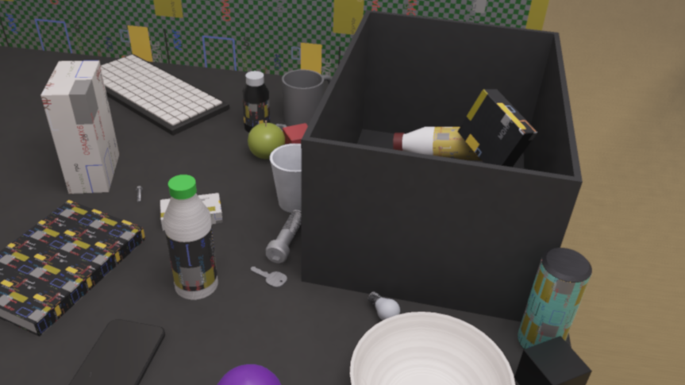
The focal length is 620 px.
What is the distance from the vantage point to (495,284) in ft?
2.466

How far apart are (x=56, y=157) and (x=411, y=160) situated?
645 mm

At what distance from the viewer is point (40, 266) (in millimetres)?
793

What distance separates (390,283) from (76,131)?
491 mm

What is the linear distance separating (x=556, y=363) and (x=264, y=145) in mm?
552

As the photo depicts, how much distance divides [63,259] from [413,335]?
456mm

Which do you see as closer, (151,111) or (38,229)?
(38,229)

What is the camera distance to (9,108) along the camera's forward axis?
114.0 cm

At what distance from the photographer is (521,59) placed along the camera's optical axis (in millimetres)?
987

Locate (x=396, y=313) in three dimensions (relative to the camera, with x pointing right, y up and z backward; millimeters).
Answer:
(65, -146, -757)

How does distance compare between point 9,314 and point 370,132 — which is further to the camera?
point 370,132

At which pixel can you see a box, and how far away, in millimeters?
(496, 129), 796 millimeters

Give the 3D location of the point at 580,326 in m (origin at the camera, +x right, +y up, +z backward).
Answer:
(0.618, -0.348, -1.621)

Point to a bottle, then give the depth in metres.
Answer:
[190,240], 0.729 metres

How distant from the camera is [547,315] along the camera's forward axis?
2.269ft

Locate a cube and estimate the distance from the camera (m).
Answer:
(552, 368), 0.662 m

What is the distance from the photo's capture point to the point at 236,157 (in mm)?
1042

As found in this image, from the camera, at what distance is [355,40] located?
2.961 ft

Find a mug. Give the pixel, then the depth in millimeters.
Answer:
(302, 98), 1086 millimeters

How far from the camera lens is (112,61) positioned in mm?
1275
